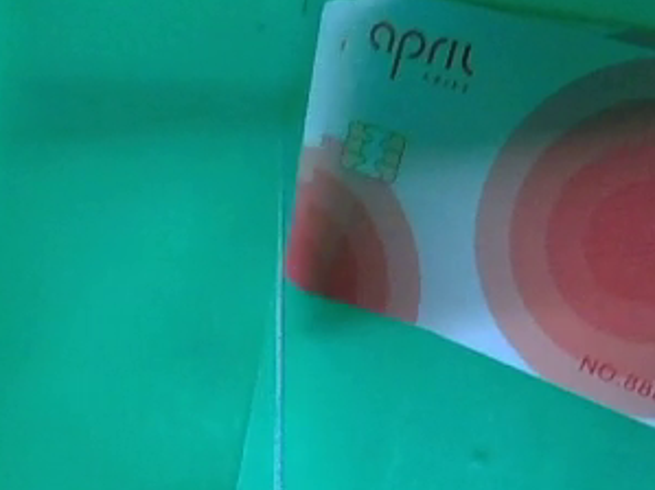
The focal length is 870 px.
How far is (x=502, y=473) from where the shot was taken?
0.15 meters

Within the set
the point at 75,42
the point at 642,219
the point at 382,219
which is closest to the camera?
the point at 75,42

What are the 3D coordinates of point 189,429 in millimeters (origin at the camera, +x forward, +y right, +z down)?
(161, -26, 35)

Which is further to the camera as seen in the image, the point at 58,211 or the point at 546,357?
the point at 546,357

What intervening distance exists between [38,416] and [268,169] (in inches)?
2.39

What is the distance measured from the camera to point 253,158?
15.2 centimetres

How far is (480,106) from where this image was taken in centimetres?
14.4

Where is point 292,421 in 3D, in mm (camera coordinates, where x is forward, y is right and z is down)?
(175, -7, 36)

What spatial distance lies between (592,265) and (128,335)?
7.4 centimetres

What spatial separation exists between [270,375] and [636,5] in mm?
96

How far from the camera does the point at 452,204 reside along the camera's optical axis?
0.487 ft

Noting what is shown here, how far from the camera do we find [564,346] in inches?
5.60

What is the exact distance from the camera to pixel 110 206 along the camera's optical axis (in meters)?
0.12

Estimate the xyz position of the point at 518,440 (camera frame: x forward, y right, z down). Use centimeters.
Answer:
(15.3, 3.4, 3.5)

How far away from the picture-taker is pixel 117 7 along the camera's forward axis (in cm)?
11.4

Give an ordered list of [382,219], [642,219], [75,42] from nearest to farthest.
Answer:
[75,42], [642,219], [382,219]

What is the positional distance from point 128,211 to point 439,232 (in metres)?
0.05

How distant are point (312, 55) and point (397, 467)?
0.260 ft

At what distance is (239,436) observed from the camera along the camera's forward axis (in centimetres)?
17.8

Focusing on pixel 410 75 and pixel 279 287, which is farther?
pixel 279 287

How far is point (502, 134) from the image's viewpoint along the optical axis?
14.3 centimetres

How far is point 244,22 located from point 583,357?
3.02 inches

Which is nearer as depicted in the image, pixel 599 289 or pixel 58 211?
pixel 58 211
